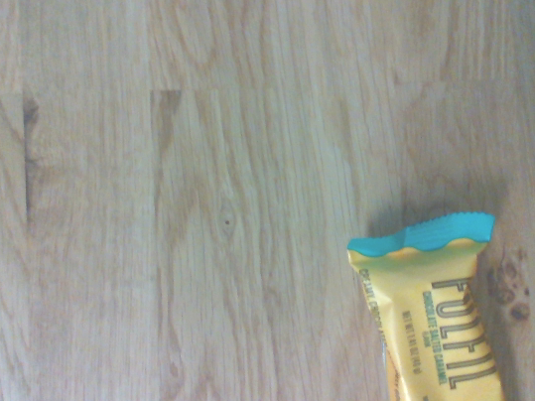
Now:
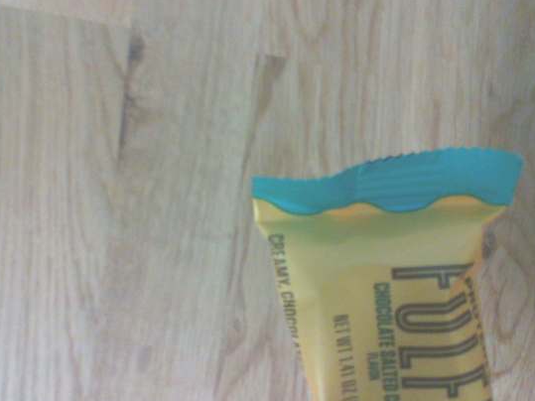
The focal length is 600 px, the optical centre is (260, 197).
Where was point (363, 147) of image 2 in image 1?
[275, 161]
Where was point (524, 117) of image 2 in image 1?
[441, 99]
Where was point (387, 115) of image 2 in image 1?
[294, 126]
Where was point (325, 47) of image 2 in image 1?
[216, 71]
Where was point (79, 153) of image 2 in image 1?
out of view
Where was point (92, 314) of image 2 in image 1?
[25, 383]
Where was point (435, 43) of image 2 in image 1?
[329, 44]
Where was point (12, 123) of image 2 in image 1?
out of view
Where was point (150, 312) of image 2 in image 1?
[83, 372]
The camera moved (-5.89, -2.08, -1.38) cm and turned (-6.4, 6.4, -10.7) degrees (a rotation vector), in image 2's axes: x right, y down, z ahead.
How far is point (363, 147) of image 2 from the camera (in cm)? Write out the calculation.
Match in image 1: (275, 161)
Lens distortion: small
With the camera's turn undone = (275, 161) rotated by (6.4, -6.4, 10.7) degrees = (221, 90)
Shift in x = 221 - 363 = -142 px
Pixels from centre = 221 - 260 = -39 px
Depth = (focal length * move right - pixels from centre * move ahead) / shift = (600 * (-5.89) - (-39) * (-1.38)) / (-142) = (-3534 - 53.82) / (-142) = -3587.82 / (-142) = 25.3 cm
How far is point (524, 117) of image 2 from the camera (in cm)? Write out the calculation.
Match in image 1: (441, 99)
Lens distortion: small
With the camera's turn undone = (441, 99) rotated by (6.4, -6.4, 10.7) degrees = (394, 62)
Shift in x = 394 - 524 = -130 px
Pixels from centre = 394 - 260 = 134 px
Depth = (focal length * move right - pixels from centre * move ahead) / shift = (600 * (-5.89) - 134 * (-1.38)) / (-130) = (-3534 - (-184.92)) / (-130) = -3349.08 / (-130) = 25.8 cm
